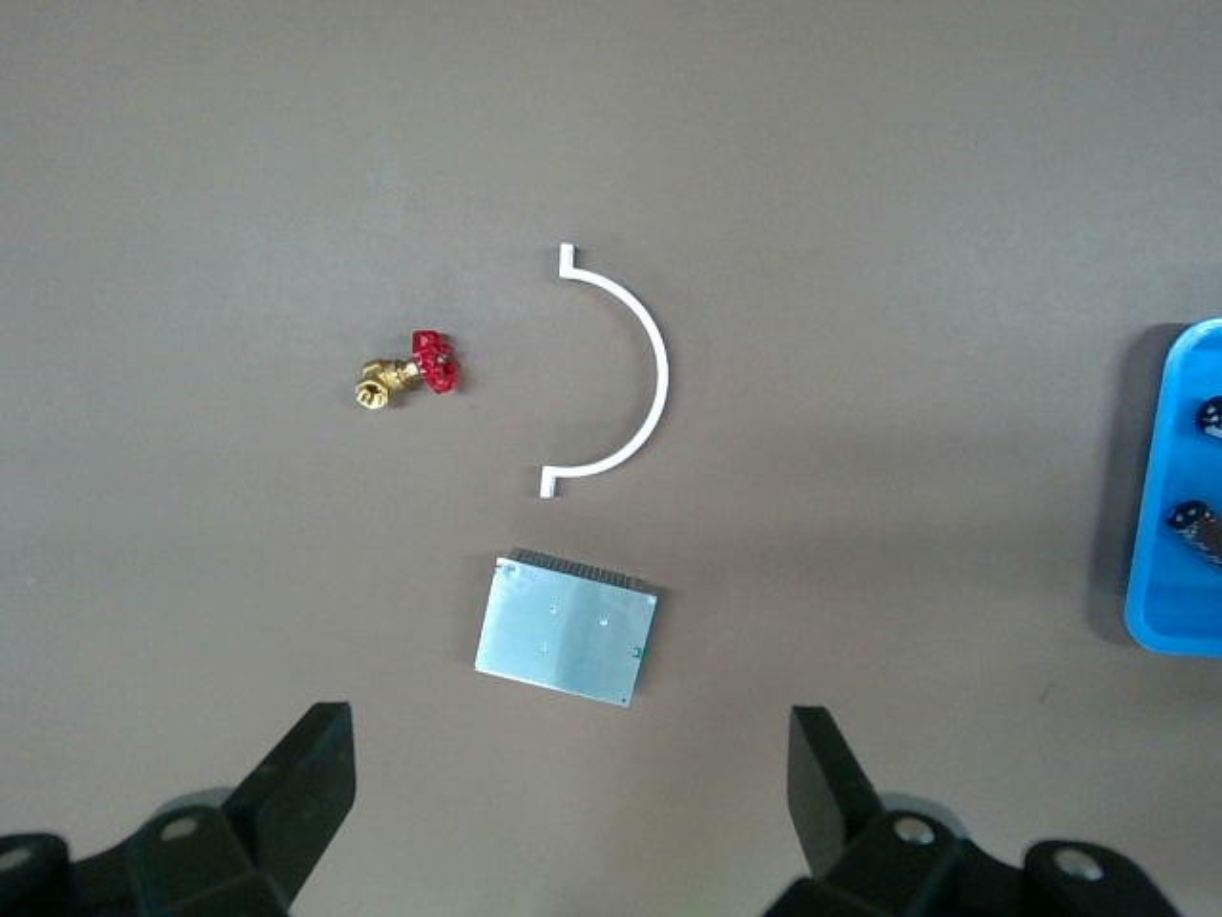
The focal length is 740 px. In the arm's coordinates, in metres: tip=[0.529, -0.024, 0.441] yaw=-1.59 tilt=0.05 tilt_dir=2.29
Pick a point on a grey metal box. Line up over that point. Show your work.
Grey metal box: pixel (566, 656)
Going straight down, the gripper lands at: (624, 476)
Error right in the picture ≈ -0.048 m
Error up in the picture ≈ -0.141 m
Picture right, in the arm's axes = (cos(yaw), sin(yaw)) = (cos(-1.59), sin(-1.59)) = (-0.019, -1.000)
Picture up, in the arm's axes = (-sin(yaw), cos(yaw)) = (1.000, -0.019)
Move = error right * picture right + error up * picture up = -0.048 * (-0.019, -1.000) + (-0.141) * (1.000, -0.019) = (-0.140, 0.051) m
Target = tip + move = (0.529, -0.024) + (-0.140, 0.051) = (0.389, 0.027) m
Length of the move = sqrt((-0.140)^2 + 0.051^2) = 0.149 m
Lined up already (within 0.02 m)? 0.149 >= 0.02, so no
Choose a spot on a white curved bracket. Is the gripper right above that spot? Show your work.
White curved bracket: pixel (663, 373)
Going straight down, the gripper lands at: (624, 476)
Error right in the picture ≈ 0.032 m
Error up in the picture ≈ 0.084 m
Picture right, in the arm's axes = (cos(yaw), sin(yaw)) = (cos(-1.59), sin(-1.59)) = (-0.019, -1.000)
Picture up, in the arm's axes = (-sin(yaw), cos(yaw)) = (1.000, -0.019)
Move = error right * picture right + error up * picture up = 0.032 * (-0.019, -1.000) + 0.084 * (1.000, -0.019) = (0.083, -0.034) m
Target = tip + move = (0.529, -0.024) + (0.083, -0.034) = (0.612, -0.058) m
Length of the move = sqrt(0.083^2 + (-0.034)^2) = 0.090 m
Lined up (within 0.02 m)? 0.090 >= 0.02, so no
